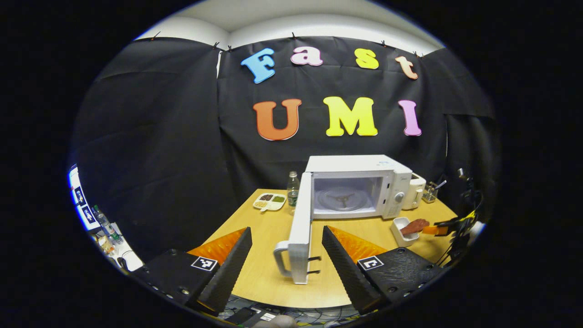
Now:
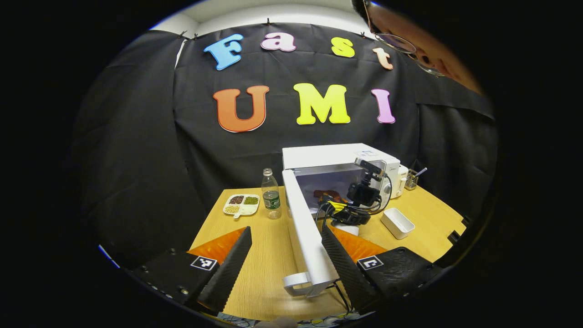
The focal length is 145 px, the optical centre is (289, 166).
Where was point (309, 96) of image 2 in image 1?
[338, 109]
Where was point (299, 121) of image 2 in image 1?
[328, 133]
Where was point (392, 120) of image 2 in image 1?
[419, 132]
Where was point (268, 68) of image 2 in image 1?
[299, 82]
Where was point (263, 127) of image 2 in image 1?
[296, 137]
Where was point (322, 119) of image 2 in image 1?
[350, 131]
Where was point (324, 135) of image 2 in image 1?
[352, 147]
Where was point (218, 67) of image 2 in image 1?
[256, 81]
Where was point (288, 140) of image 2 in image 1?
[319, 150]
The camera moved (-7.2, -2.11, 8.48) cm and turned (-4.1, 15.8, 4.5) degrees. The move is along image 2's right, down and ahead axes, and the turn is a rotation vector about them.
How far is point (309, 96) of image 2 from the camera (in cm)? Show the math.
Match in image 1: (338, 109)
Lens distortion: too large to triangulate
Depth ≈ 75.4 cm
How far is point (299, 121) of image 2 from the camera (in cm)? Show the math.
Match in image 1: (328, 133)
Lens distortion: too large to triangulate
Depth ≈ 78.5 cm
